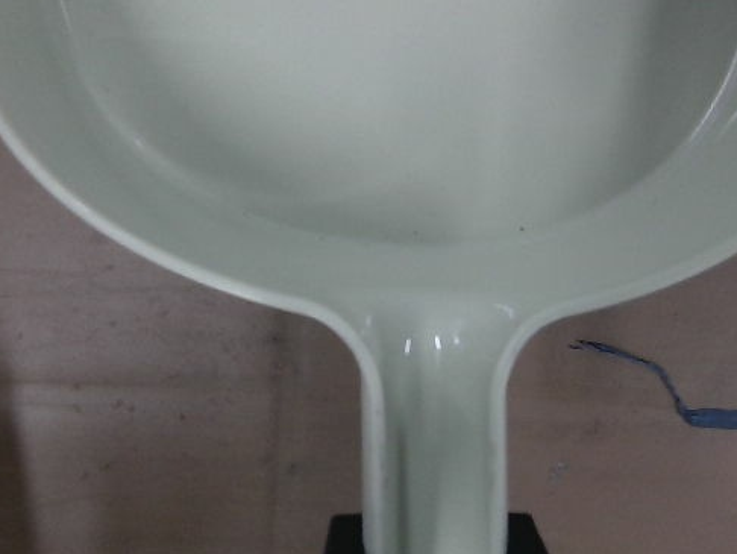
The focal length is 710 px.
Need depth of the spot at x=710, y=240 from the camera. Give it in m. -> 0.15 m
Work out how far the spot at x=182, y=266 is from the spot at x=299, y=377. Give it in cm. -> 19 cm
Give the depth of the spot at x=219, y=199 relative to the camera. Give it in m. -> 0.19 m
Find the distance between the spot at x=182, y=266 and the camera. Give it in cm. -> 15 cm
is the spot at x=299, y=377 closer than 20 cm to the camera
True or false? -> false
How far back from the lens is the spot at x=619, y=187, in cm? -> 19 cm
